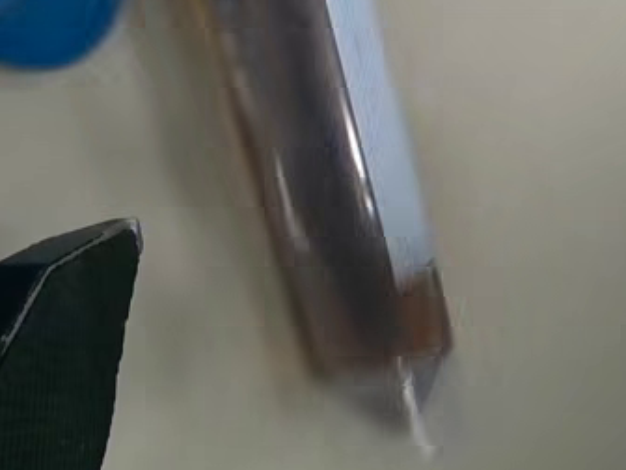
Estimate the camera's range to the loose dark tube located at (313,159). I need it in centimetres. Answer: It's about 12.6 centimetres away.
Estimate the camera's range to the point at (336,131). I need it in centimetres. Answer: It's about 12.5 centimetres away.
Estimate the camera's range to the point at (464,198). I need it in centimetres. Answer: It's about 15.1 centimetres away.
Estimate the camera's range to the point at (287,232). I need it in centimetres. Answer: It's about 13.2 centimetres away.
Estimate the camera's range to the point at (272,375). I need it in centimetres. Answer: It's about 15.2 centimetres away.
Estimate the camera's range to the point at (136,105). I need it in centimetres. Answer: It's about 14.6 centimetres away.
